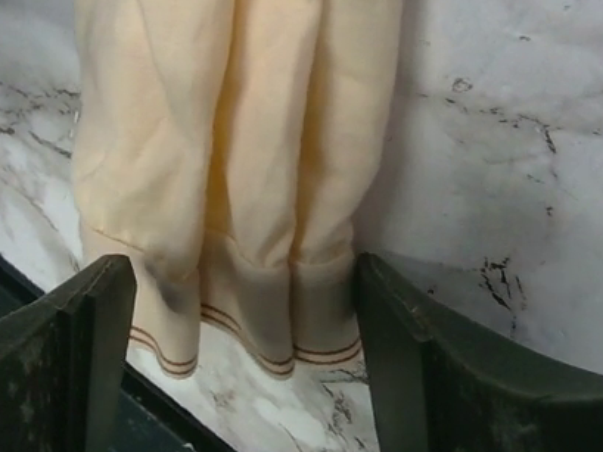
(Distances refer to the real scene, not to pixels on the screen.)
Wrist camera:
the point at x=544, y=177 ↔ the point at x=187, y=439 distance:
18.4 cm
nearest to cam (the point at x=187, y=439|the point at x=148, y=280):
The point at x=148, y=280
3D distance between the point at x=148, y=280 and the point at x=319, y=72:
7.3 cm
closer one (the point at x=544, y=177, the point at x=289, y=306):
The point at x=544, y=177
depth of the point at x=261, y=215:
12.8 cm
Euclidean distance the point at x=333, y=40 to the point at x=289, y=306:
6.6 cm
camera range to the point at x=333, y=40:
11.3 cm
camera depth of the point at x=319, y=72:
11.7 cm
